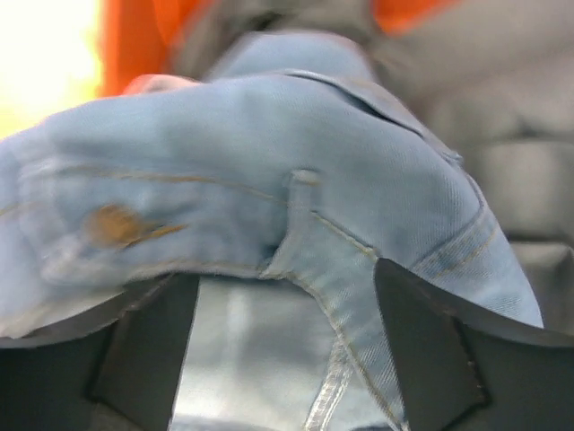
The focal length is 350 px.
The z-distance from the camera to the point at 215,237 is 13.2 cm.
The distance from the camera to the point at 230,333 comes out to 15.6 cm.
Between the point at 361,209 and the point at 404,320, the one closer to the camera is the point at 404,320.
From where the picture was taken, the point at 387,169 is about 14.0 cm away.
